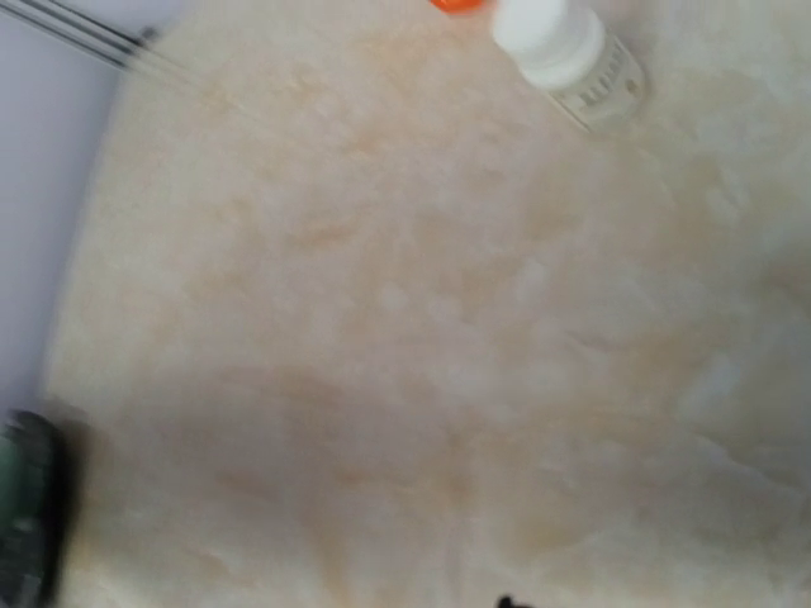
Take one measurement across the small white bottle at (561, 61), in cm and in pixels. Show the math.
Actual size ≈ 3.1 cm
Edge pixels: (535, 85), (603, 24)
Size in pixels = √((603 - 535)² + (85 - 24)²) = 91 px
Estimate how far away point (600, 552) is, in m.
0.198
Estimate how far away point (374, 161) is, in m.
0.337
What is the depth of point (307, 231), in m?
0.364
